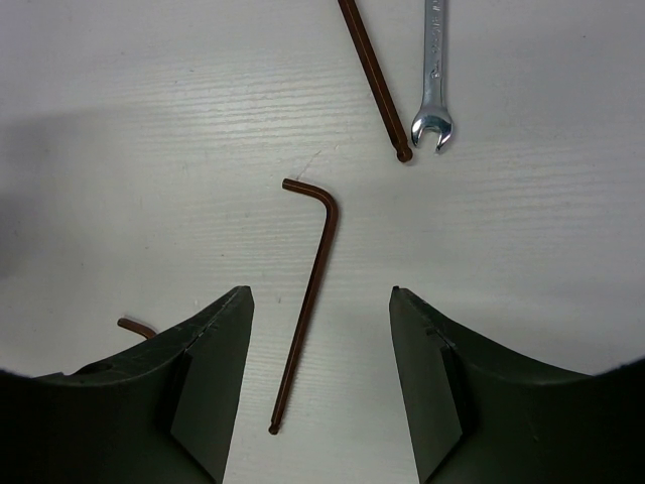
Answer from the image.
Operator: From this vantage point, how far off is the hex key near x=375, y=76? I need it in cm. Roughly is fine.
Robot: roughly 20 cm
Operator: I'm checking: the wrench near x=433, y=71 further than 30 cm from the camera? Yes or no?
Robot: no
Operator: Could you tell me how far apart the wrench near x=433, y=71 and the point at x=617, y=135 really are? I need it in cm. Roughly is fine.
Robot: roughly 9 cm
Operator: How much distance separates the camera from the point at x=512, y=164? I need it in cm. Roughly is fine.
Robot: roughly 19 cm
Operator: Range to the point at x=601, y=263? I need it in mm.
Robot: roughly 184 mm
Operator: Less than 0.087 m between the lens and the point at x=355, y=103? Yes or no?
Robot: no
